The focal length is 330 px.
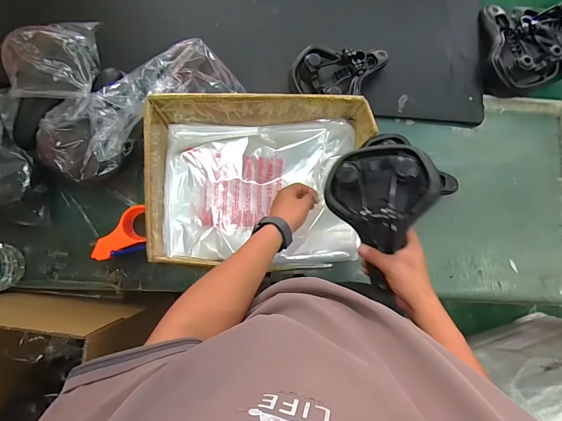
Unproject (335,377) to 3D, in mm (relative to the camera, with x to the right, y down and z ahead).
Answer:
(39, 119, 235)

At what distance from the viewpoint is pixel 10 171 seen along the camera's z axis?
66.0cm

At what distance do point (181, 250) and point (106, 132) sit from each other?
0.291 m

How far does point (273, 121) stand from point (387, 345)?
516 mm

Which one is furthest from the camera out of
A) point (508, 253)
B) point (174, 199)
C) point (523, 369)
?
point (523, 369)

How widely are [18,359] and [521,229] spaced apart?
124.0 cm

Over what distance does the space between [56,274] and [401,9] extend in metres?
1.049

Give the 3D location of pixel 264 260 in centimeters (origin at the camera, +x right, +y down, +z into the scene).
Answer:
(-2.5, 7.9, 51.7)

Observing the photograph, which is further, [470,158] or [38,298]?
[470,158]

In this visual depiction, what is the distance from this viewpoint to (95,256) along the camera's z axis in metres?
0.686

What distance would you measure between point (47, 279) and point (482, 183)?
1.059 m

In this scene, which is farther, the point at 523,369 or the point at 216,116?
the point at 523,369

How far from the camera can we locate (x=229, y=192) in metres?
0.710

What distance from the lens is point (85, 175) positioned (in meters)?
0.670

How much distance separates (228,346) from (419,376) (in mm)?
144

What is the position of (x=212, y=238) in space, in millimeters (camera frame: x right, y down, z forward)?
(-143, 59, 687)

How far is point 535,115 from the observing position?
2.802ft

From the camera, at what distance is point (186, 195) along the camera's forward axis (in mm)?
674

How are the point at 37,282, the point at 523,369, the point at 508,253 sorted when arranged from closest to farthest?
1. the point at 37,282
2. the point at 508,253
3. the point at 523,369

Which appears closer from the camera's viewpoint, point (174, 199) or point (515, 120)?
point (174, 199)

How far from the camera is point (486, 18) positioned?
87.2 centimetres

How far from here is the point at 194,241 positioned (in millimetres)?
668

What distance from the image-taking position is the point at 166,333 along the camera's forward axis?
0.372m
